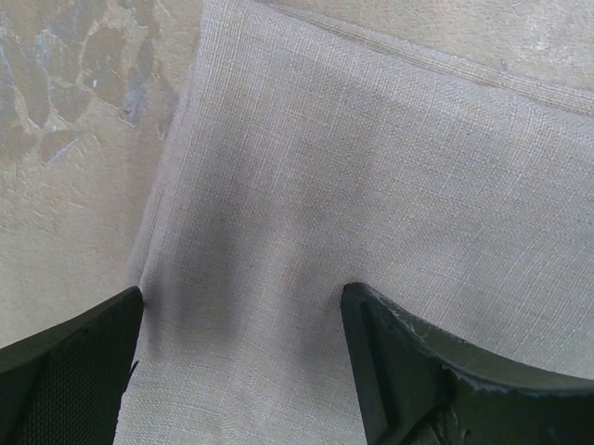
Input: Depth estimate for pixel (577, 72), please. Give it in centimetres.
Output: 13.6 cm
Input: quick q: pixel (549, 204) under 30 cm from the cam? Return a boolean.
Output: true
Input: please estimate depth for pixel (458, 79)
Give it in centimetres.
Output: 13.9 cm
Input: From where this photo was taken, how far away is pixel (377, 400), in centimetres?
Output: 12.4 cm
